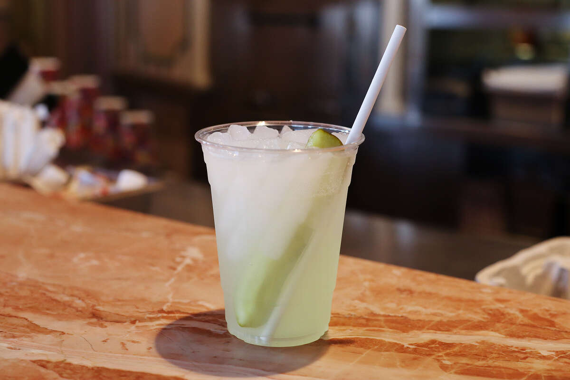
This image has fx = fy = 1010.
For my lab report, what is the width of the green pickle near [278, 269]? about 2.2 centimeters
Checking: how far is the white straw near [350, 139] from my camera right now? about 55.5 centimeters
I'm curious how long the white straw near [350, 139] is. about 18.8 centimeters
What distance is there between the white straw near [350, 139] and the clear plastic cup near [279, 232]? about 6.5 centimeters
